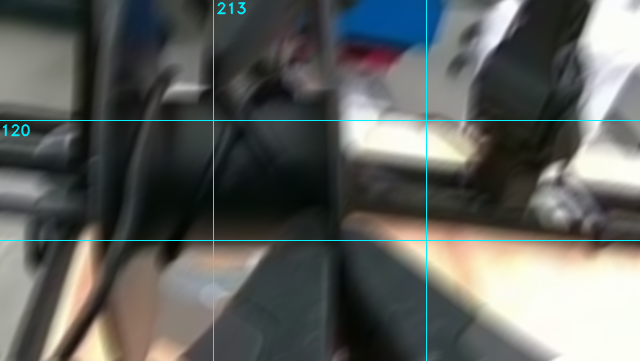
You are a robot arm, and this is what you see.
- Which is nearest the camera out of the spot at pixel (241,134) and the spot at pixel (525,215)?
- the spot at pixel (241,134)
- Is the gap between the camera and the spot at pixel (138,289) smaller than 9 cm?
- nope
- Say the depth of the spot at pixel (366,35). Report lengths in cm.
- 205.0 cm
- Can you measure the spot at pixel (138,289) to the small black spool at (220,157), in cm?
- 2.8 cm
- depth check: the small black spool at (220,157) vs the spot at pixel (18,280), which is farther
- the spot at pixel (18,280)
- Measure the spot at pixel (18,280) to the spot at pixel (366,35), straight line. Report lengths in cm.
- 117.2 cm
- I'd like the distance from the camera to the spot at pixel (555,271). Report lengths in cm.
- 61.3 cm
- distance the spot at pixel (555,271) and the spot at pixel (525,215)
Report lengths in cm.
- 5.8 cm
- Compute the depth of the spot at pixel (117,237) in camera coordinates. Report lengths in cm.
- 11.3 cm
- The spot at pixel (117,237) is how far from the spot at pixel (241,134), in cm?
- 3.0 cm
